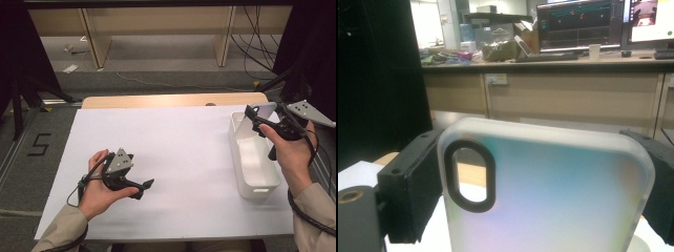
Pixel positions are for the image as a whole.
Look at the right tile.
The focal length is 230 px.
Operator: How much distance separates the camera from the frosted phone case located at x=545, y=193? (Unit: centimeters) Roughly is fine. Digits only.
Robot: 8
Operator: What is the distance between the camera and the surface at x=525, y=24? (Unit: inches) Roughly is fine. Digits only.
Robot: 72
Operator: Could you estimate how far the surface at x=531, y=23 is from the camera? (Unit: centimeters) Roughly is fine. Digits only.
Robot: 187
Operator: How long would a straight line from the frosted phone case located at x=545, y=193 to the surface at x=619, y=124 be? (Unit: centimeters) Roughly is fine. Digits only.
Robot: 159
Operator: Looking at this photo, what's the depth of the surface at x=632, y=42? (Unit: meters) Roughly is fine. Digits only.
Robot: 1.59
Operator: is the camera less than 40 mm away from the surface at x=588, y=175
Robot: no
